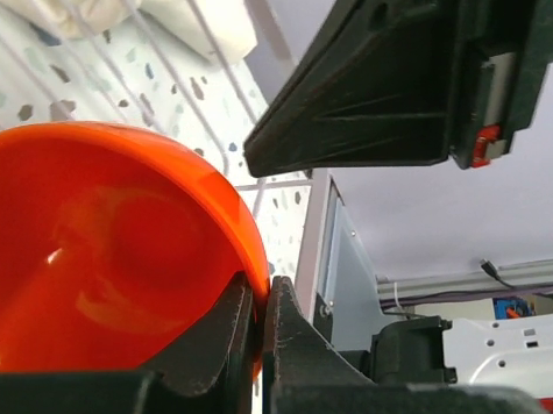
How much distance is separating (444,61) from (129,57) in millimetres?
224

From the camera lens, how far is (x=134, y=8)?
23.4 centimetres

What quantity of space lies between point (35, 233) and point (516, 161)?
56.6cm

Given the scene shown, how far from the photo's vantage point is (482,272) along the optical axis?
71.4 cm

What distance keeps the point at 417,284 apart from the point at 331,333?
0.288m

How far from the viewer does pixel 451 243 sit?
0.691 meters

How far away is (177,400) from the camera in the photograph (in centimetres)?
4.2

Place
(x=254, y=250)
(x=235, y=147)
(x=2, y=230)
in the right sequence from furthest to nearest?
(x=235, y=147)
(x=2, y=230)
(x=254, y=250)

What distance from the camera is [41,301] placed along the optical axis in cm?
16.3

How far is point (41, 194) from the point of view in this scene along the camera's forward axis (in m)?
0.153

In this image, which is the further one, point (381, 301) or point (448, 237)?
point (381, 301)

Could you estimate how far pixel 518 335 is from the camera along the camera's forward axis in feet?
1.153

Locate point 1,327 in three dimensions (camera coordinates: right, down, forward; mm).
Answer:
(-93, 41, 154)

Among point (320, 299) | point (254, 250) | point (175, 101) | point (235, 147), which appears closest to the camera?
point (254, 250)

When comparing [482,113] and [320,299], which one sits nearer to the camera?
[482,113]

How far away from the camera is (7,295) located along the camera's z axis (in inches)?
6.15

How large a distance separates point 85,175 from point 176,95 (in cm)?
20.8

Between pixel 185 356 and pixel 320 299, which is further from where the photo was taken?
pixel 320 299

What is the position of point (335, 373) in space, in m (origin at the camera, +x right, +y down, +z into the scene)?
(0.010, 0.027, 0.074)

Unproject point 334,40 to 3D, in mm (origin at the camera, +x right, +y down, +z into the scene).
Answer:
(21, -60, 163)

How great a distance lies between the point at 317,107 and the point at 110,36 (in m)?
0.189

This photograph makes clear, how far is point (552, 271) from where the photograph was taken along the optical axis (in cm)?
67.1

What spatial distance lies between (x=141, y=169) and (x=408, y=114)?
99 mm
